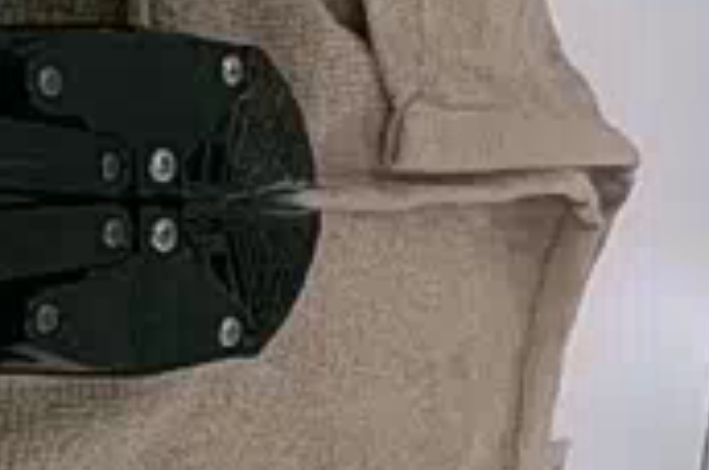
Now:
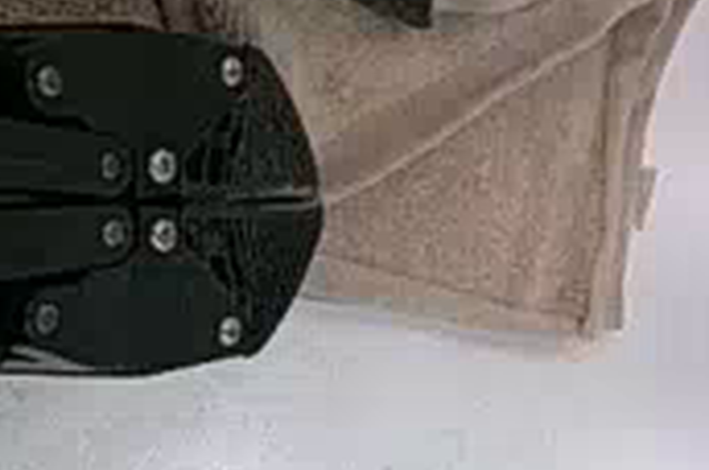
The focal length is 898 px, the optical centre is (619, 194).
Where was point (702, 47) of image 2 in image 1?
[596, 282]
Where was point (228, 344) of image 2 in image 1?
on the gripper
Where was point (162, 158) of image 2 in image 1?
on the gripper
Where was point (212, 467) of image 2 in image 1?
out of view
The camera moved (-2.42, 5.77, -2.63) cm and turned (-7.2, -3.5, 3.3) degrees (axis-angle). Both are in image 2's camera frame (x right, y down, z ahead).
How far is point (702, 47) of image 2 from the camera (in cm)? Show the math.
In image 1: (596, 282)
Lens distortion: small
Without the rotation = (596, 282) rotated by (7.2, 3.5, -3.3) degrees = (653, 169)
Disparity in y = 169 - 47 = 122 px
Pixels from centre = 169 - 194 = -25 px
Depth = (focal length × move down - pixels from centre × move ahead) / disparity = (898 × 5.77 - (-25) × (-2.63)) / 122 = (5181.46 - 65.75) / 122 = 5115.71 / 122 = 41.9 cm
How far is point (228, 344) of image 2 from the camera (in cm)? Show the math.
In image 1: it moves with the camera, so can't triangulate
Depth ≈ 17.5 cm
